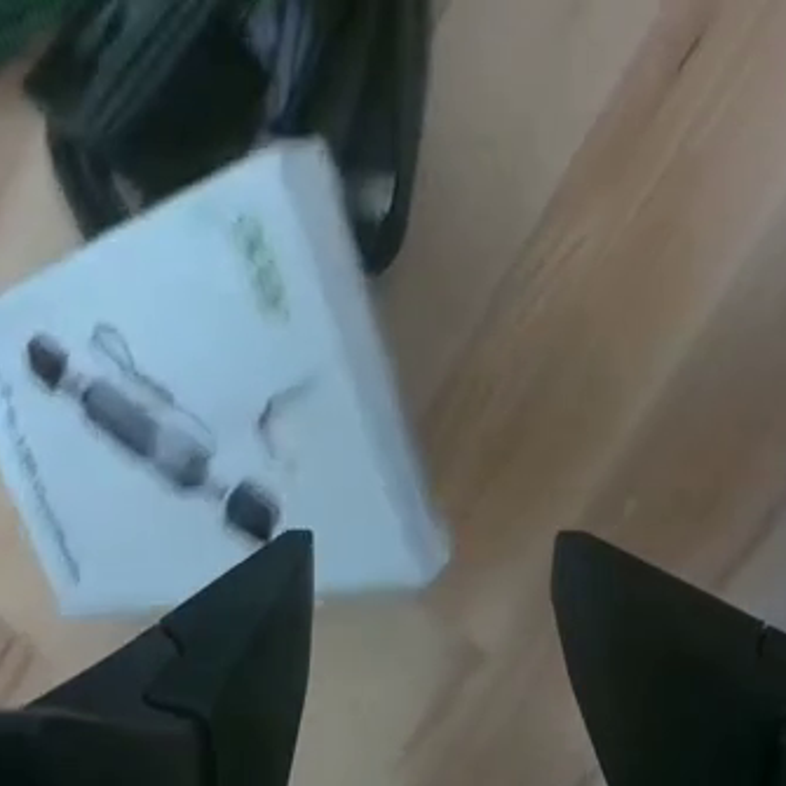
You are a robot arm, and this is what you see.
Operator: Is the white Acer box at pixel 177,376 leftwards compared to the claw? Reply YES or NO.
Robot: YES
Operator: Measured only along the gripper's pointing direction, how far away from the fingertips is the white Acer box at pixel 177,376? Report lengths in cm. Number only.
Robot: 5.4
